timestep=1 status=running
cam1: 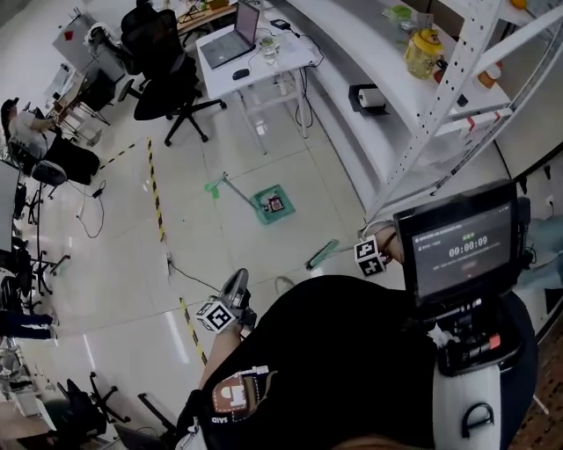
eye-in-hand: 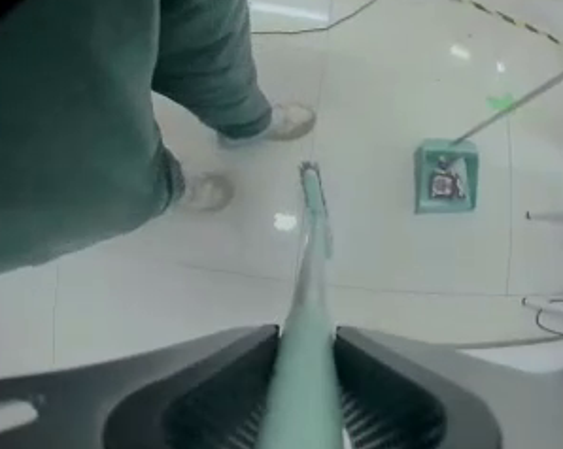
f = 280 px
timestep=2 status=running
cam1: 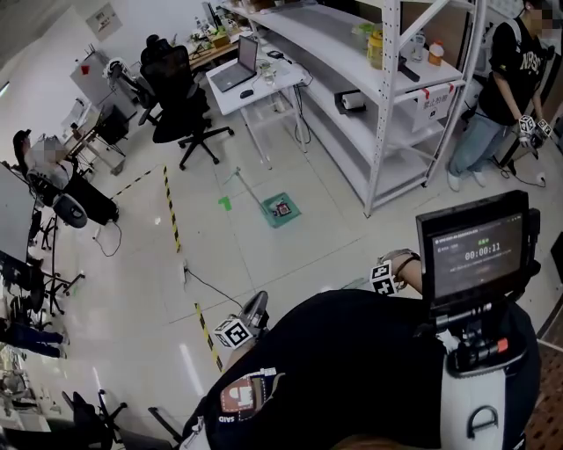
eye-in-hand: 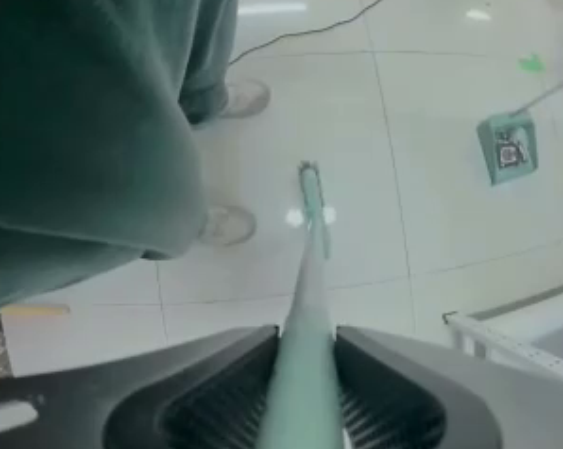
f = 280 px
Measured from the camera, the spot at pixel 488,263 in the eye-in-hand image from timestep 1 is 0.885 m away.
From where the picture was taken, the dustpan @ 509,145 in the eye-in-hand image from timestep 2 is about 0.839 m away.
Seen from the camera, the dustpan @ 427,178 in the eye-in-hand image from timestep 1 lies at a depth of 0.881 m.
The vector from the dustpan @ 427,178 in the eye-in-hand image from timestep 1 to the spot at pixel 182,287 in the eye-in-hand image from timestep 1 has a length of 0.873 m.
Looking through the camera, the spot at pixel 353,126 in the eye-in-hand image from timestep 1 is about 0.902 m away.
